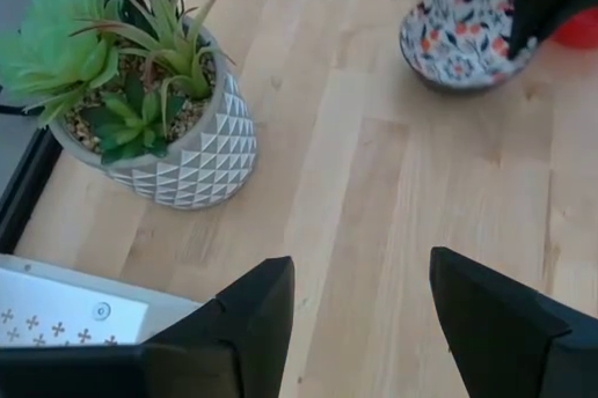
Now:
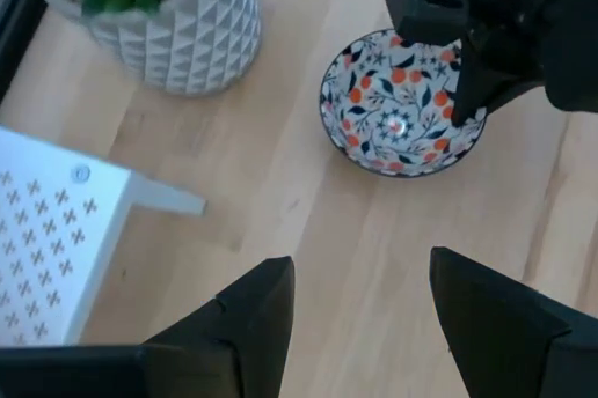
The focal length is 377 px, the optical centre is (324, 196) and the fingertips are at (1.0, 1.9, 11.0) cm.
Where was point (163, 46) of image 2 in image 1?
[172, 177]
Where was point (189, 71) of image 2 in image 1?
[195, 191]
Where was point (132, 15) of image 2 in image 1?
[145, 159]
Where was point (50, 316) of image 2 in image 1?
out of view
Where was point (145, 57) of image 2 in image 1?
[155, 187]
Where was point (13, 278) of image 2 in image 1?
out of view
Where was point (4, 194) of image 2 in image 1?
[30, 338]
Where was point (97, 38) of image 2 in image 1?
[113, 177]
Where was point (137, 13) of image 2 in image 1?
[149, 157]
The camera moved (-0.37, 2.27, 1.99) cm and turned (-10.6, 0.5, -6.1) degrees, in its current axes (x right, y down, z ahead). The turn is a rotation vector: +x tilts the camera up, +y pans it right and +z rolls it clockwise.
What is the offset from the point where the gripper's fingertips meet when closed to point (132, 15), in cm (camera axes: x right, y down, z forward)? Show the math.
Match in image 1: (145, 159)
Lens distortion: small
Corrected for the turn = (145, 159) rotated by (10.6, -0.5, 6.1) degrees = (142, 66)
Shift in y = 66 - 15 = 51 px
Pixels from centre = 66 - 196 = -130 px
Depth = (focal length * move down - pixels from centre * move ahead) / shift = (377 * 2.27 - (-130) * 1.99) / 51 = (855.79 - (-258.7)) / 51 = 1114.49 / 51 = 21.9 cm
Right of the camera ~ -11.2 cm
Down from the camera ~ -10.7 cm
From the fingertips = (right, down, depth) - fingertips = (-11.2, -10.7, 21.9) - (1.0, 1.9, 11.0) = (-12.2, -12.6, 10.9) cm
Would closing now pinch that exact spot? no
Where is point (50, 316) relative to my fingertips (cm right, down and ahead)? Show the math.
Match in image 1: out of view, so can't triangulate
Estimated depth ~ 17.9 cm
Right of the camera ~ -13.2 cm
Down from the camera ~ 5.8 cm
From the fingertips = (right, down, depth) - fingertips = (-13.2, 5.8, 17.9) - (1.0, 1.9, 11.0) = (-14.2, 3.9, 6.9) cm
Would closing now pinch that exact spot? no
